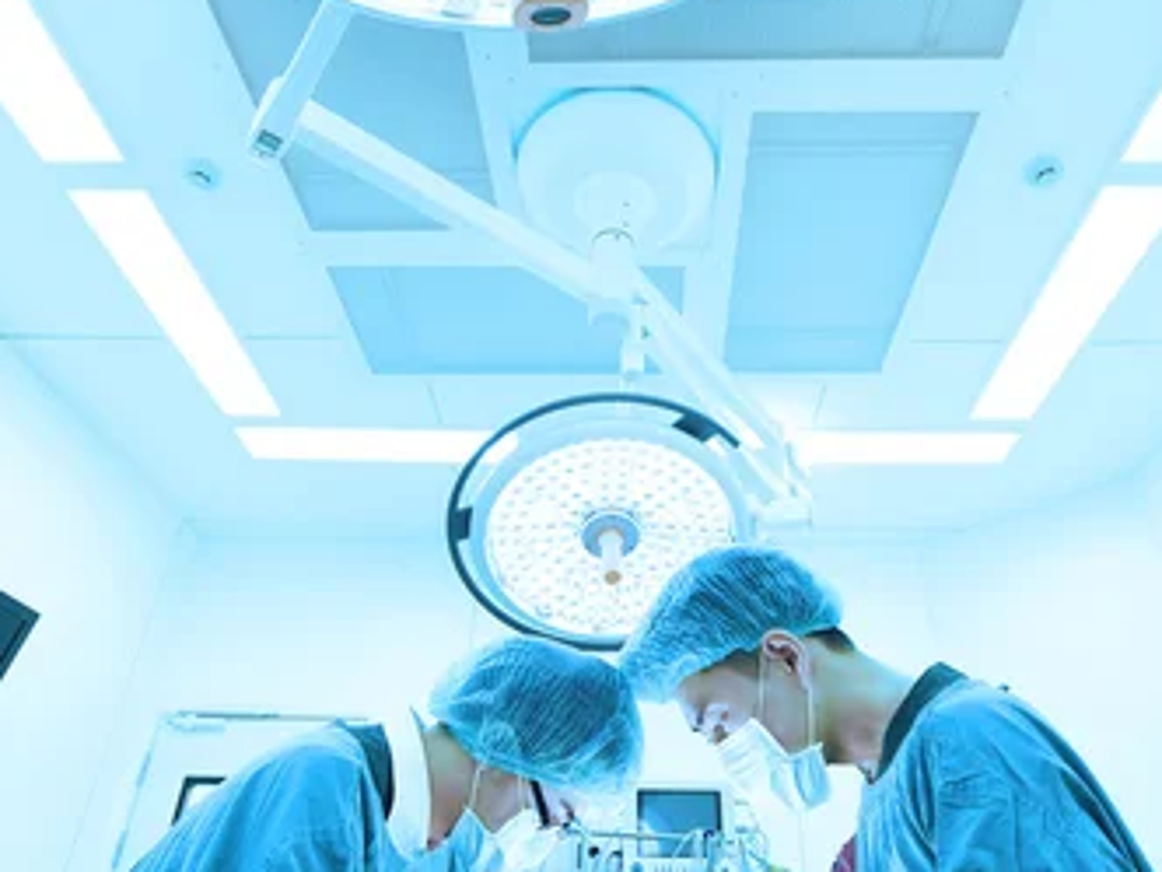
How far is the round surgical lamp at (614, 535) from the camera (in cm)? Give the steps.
Edge pixels: (445, 522), (750, 522)
Physical size ≈ 34.2 cm
Apparent size = 750 − 445 = 305 px
Focal length ≈ 940 px
Distance from the camera = focal length × physical size / apparent size = 940 × 34.2 / 305 = 105.4 cm
